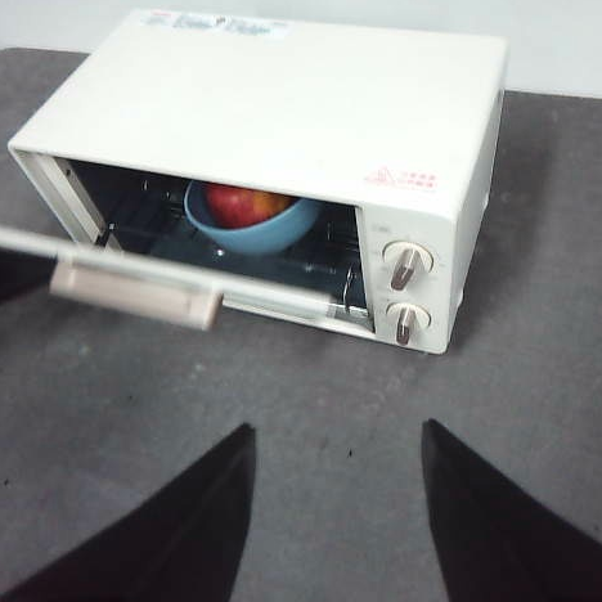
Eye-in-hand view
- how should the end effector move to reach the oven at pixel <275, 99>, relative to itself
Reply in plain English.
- 4.6 centimetres to the left, 5.5 centimetres up and 37.2 centimetres forward, relative to the hand.
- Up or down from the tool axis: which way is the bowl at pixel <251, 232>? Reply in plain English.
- For pointing at the bowl at pixel <251, 232>, the required vertical shift in the gripper's frame is down.
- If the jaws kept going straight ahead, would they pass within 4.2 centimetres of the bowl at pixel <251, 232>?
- no
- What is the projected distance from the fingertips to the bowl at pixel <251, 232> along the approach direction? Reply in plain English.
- The bowl at pixel <251, 232> is 34.1 centimetres ahead.
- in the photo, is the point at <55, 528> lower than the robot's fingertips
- Yes.
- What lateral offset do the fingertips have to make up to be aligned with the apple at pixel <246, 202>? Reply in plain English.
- 7.0 centimetres to the left or so.
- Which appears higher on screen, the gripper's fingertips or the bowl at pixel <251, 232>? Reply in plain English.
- The bowl at pixel <251, 232> is higher in the photo.
